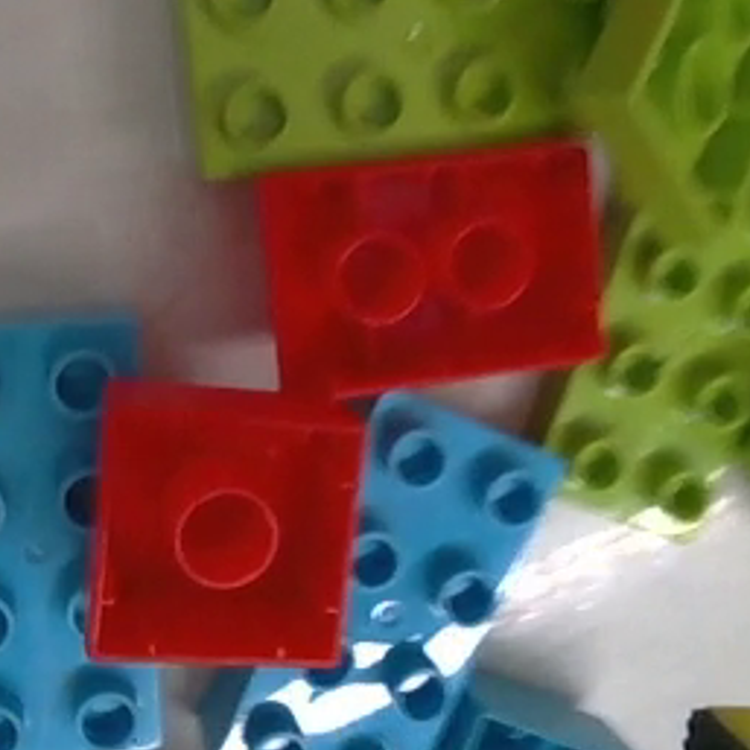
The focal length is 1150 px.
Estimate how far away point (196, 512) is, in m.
0.140
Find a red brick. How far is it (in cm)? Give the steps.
Location: (226, 517)
Opposite edges: (214, 666), (236, 389)
Span in the image = sqrt((236 - 214)^2 + (666 - 389)^2) = 278 px
True span ≈ 3.4 cm
Distance = focal length * true span / span in the image = 1150 * 3.4 / 278 = 14.1 cm
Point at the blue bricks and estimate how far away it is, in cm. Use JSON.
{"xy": [421, 736], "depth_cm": 17.3}
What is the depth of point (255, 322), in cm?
17.9
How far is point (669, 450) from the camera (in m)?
0.185
